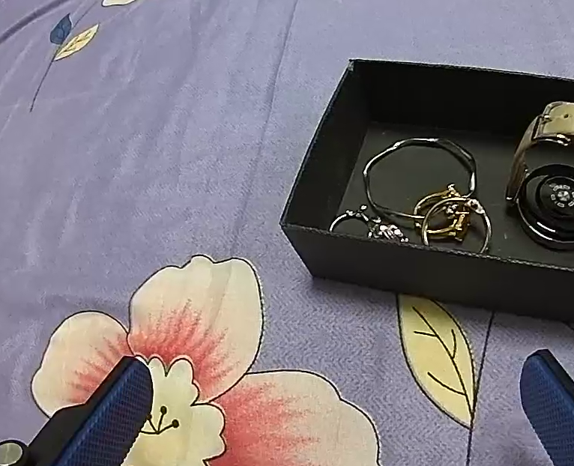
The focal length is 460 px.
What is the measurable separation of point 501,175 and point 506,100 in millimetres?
35

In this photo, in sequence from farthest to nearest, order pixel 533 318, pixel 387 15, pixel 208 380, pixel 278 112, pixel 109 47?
pixel 109 47 → pixel 387 15 → pixel 278 112 → pixel 208 380 → pixel 533 318

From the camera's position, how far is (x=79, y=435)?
7.6 centimetres

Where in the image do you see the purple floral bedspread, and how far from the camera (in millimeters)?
(264, 35), 295 millimeters

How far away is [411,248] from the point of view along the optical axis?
5.84 inches

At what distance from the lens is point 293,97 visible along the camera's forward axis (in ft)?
0.841

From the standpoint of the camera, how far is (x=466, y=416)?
150mm

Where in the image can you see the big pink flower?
(204,425)

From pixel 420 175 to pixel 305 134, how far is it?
0.066m

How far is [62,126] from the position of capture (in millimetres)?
304

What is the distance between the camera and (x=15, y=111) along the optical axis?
335 mm

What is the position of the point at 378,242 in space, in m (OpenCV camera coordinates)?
(0.031, 0.003, 0.153)

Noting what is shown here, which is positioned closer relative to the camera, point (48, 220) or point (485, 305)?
point (485, 305)

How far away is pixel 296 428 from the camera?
0.164 m

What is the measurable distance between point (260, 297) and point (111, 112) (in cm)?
18.4

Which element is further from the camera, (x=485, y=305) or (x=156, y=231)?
(x=156, y=231)

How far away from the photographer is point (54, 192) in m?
0.269

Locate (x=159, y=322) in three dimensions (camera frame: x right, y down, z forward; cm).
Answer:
(-5.9, 4.1, 20.3)

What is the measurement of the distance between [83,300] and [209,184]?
9.0 cm
